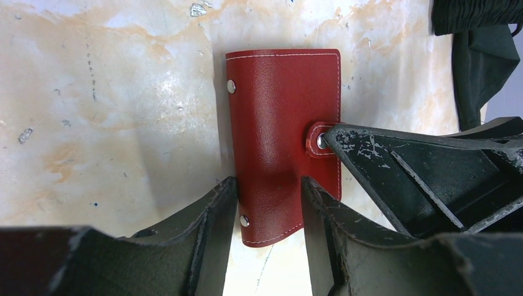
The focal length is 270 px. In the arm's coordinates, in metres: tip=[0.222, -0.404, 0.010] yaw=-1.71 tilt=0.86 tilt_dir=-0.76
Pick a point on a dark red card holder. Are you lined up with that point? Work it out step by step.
Dark red card holder: at (284, 81)
Where the gripper would land if lowered vertically: (265, 182)
Offset right in the image ≈ 0.008 m
Offset up in the image ≈ 0.055 m
Image right, in the arm's axes = (cos(yaw), sin(yaw)) = (cos(-1.71), sin(-1.71)) = (-0.139, -0.990)
Image up, in the arm's axes = (-sin(yaw), cos(yaw)) = (0.990, -0.139)
Move = offset right × image right + offset up × image up = 0.008 × (-0.139, -0.990) + 0.055 × (0.990, -0.139) = (0.053, -0.016) m
Target = tip + move = (0.222, -0.404) + (0.053, -0.016) = (0.275, -0.420) m
Length of the move = √(0.053² + (-0.016)²) = 0.055 m
Lined up (within 0.02 m)? 0.055 ≥ 0.02, so no
